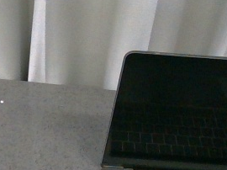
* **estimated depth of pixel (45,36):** 60.2cm
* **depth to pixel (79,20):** 63.0cm
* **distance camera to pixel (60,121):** 57.2cm
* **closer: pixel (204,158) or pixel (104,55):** Pixel (204,158)
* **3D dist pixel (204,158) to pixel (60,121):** 23.5cm
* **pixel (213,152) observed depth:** 46.7cm
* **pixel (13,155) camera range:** 48.6cm
